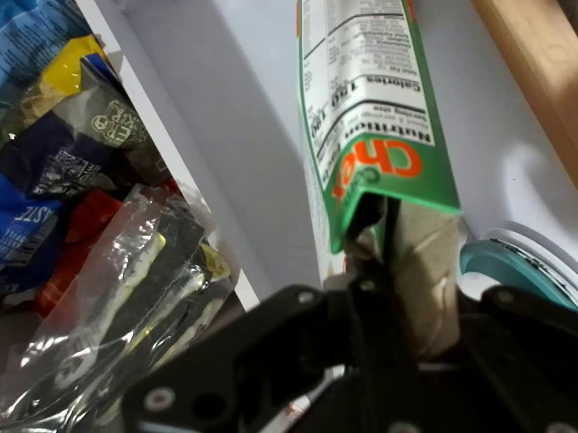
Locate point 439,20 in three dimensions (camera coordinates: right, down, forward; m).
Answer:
(0.154, -0.202, 0.452)

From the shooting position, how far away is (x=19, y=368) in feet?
1.169

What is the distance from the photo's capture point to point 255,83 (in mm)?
652

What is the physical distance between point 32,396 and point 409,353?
37.2cm

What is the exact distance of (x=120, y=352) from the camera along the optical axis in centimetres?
37.5

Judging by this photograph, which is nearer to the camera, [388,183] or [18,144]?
[388,183]

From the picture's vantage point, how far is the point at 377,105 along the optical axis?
12.5cm

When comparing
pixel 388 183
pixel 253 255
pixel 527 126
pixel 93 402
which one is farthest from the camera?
pixel 253 255

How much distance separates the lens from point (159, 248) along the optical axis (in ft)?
1.243

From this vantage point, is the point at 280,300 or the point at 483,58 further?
the point at 483,58

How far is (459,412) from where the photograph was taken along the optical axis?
0.273ft

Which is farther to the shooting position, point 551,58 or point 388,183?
point 551,58

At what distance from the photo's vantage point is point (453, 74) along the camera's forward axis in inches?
19.03

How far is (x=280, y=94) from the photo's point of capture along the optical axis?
25.62 inches

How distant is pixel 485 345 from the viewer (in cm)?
9.3

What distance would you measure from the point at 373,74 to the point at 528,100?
0.314m

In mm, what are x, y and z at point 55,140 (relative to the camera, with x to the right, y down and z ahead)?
(-217, -71, 411)

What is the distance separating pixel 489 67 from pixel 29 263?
0.550 metres

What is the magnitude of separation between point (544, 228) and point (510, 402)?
442 mm

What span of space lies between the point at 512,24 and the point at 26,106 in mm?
475

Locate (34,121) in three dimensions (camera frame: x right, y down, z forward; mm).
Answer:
(-260, -97, 453)

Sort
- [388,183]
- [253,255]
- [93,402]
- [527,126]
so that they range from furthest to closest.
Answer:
1. [253,255]
2. [527,126]
3. [93,402]
4. [388,183]

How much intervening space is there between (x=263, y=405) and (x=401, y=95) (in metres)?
0.093
